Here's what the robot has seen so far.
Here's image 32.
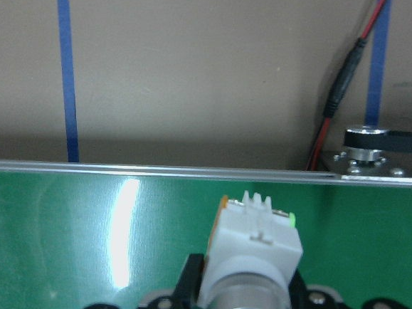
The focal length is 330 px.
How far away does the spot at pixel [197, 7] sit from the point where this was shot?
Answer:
It's roughly 0.244 metres from the lens.
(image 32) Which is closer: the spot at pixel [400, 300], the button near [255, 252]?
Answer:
Pretty sure it's the button near [255, 252].
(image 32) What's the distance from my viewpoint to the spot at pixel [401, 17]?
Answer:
Roughly 0.228 metres.
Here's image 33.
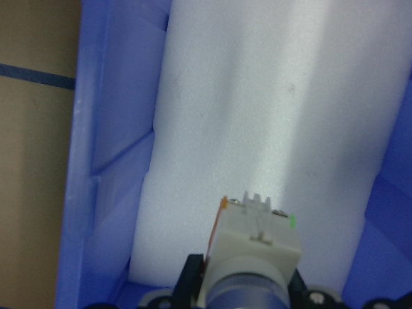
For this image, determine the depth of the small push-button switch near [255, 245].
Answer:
About 0.129 metres.
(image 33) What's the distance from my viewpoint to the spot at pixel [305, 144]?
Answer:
Around 0.277 metres.
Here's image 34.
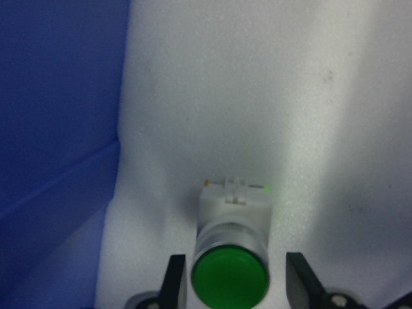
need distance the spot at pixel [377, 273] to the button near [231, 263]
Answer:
Close to 0.122 metres.
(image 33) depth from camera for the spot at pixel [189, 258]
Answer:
I'd say 0.150 metres.
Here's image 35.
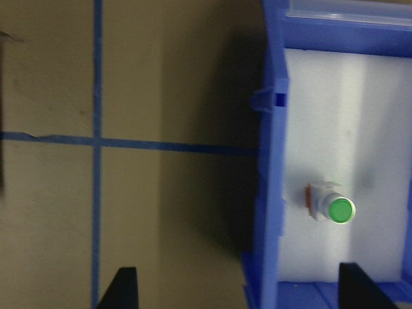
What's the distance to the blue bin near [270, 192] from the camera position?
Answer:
Estimated at 0.281 metres.
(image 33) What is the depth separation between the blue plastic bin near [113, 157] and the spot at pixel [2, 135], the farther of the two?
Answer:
Close to 0.113 metres.
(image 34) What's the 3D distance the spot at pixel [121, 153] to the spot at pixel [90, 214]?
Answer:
Roughly 0.042 metres.
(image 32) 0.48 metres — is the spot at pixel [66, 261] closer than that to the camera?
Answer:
yes
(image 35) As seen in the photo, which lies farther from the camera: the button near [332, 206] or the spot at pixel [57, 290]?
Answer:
The spot at pixel [57, 290] is more distant.
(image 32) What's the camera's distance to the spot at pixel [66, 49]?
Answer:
Looks like 0.264 metres.
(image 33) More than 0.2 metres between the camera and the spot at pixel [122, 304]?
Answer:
yes
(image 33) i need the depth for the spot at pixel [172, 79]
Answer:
I'd say 0.271 metres.
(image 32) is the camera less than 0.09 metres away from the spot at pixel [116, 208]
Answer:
no
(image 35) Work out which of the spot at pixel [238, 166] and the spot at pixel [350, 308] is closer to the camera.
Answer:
That's the spot at pixel [350, 308].
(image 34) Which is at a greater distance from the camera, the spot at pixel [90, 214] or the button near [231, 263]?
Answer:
The spot at pixel [90, 214], it's more distant.
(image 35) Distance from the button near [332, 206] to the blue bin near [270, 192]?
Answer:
They're about 0.094 metres apart.
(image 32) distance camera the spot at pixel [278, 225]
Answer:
Looks like 0.138 metres.
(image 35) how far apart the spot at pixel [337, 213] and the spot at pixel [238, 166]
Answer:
About 0.125 metres apart.
